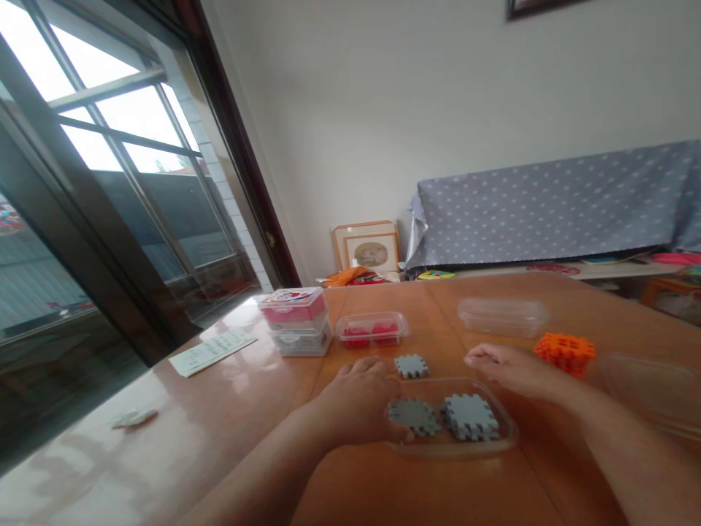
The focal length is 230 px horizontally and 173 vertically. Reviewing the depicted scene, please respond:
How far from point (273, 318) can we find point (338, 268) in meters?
1.372

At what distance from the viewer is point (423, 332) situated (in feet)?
1.842

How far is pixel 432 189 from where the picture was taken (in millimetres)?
1303

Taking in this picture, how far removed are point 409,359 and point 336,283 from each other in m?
1.115

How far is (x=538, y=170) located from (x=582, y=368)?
52.19 inches

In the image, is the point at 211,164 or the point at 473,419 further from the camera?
the point at 211,164

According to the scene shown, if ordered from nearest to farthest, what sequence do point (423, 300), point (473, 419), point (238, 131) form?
point (473, 419) → point (423, 300) → point (238, 131)

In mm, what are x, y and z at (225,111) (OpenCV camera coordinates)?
(-650, -1037, 1260)

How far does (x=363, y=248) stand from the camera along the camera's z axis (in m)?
1.714

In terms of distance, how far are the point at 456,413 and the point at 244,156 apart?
5.469 feet

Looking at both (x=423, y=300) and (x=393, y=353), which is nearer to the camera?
(x=393, y=353)

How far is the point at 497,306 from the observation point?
53.7cm

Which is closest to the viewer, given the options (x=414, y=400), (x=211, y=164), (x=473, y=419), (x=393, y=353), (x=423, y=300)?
(x=473, y=419)

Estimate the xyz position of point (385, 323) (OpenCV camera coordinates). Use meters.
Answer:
(0.083, 0.194, 0.552)

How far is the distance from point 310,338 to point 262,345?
193 millimetres

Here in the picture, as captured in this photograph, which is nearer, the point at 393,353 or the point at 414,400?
the point at 414,400

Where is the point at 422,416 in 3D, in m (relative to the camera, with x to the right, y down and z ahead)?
(0.100, 0.286, 0.314)

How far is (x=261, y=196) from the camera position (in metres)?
1.471

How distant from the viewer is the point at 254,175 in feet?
4.652

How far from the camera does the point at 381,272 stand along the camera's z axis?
1.616 m

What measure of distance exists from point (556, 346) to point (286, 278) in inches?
60.96

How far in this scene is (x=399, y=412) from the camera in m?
0.318

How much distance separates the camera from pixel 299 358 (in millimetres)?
523
